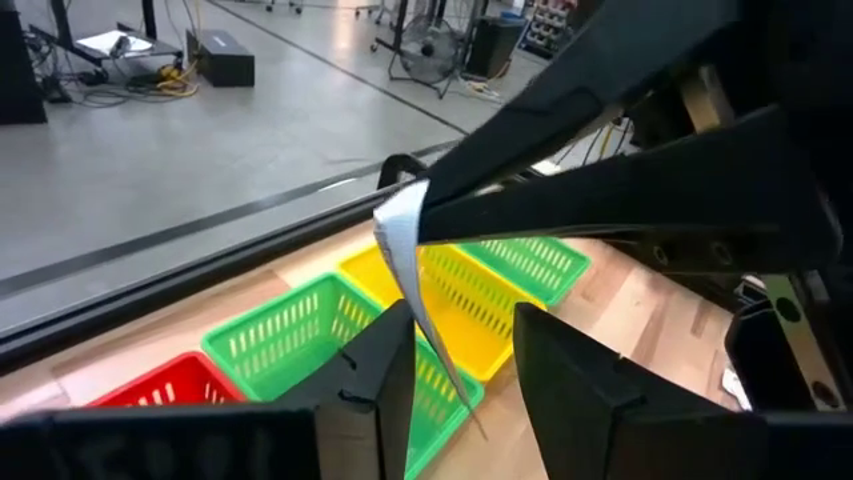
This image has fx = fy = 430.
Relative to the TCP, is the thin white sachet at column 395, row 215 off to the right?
No.

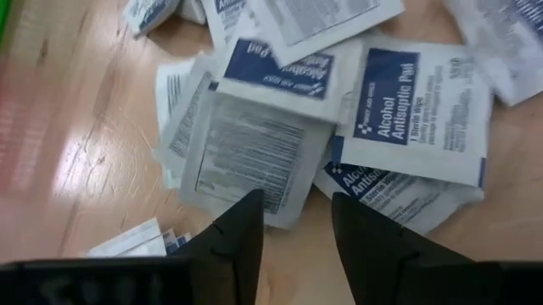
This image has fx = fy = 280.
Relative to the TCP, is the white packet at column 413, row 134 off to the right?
Yes.

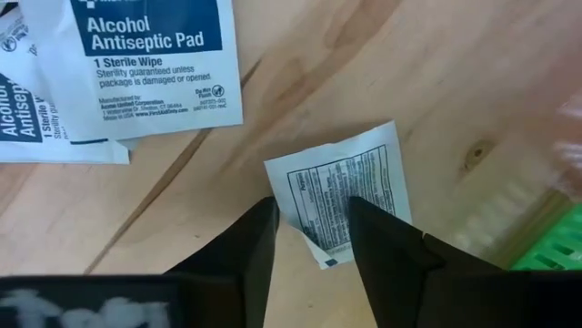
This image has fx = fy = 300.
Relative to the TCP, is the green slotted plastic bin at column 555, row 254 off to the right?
Yes.

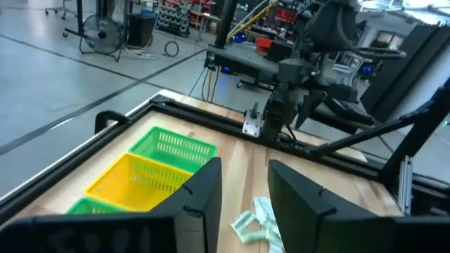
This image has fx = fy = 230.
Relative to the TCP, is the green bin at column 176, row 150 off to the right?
No.

